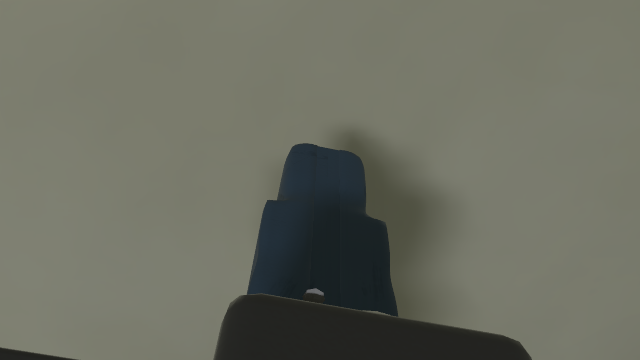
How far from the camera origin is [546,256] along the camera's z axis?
1.434ft

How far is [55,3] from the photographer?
0.272 metres

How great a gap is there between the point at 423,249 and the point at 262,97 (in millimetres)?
174

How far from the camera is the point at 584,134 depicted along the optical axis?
36.5cm

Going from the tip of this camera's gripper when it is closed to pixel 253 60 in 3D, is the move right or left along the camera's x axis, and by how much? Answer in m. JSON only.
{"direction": "left", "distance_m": 0.035}

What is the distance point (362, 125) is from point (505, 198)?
4.92 inches

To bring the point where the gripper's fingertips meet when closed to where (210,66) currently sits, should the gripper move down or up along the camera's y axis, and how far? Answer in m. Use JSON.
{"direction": "up", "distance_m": 0.063}

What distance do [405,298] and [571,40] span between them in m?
0.227

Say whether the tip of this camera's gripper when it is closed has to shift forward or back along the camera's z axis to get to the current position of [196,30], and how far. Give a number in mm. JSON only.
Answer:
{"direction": "forward", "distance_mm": 131}

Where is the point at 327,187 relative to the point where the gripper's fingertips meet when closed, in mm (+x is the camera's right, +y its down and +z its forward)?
(2, -1, -24)

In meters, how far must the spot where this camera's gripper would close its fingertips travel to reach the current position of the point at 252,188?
0.204

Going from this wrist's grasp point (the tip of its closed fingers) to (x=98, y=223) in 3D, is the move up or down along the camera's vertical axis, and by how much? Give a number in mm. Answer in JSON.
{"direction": "down", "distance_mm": 25}

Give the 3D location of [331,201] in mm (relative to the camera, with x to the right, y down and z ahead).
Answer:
(3, 5, 129)

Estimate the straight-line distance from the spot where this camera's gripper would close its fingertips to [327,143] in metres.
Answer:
0.187

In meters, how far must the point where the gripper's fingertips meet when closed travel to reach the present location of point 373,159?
0.201

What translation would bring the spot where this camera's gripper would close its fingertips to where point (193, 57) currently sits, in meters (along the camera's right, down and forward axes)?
(-0.066, -0.067, 0.140)

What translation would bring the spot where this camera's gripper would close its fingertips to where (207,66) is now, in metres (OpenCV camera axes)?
(-0.059, -0.063, 0.144)

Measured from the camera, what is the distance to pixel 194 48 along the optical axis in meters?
0.295

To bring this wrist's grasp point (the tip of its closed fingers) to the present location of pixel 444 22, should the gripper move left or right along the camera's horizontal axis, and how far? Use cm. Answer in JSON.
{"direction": "right", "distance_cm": 6.8}

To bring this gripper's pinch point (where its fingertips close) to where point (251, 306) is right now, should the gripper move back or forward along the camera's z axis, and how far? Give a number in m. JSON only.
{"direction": "back", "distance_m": 0.105}
